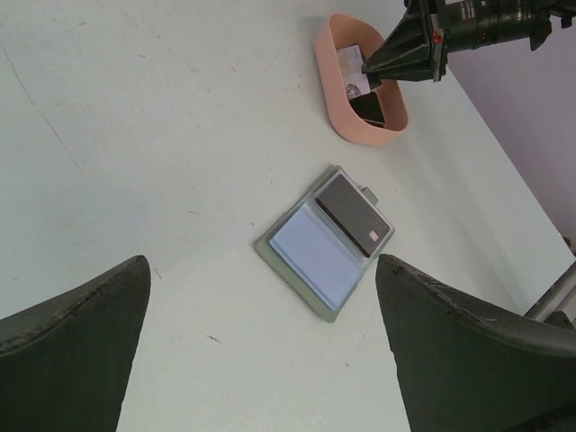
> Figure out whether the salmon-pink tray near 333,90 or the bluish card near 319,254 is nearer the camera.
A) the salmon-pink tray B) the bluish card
B
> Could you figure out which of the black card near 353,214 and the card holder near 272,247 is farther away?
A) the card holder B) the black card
B
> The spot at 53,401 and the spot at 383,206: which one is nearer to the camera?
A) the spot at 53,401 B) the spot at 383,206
A
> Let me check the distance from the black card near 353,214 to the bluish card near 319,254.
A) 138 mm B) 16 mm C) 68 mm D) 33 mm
C
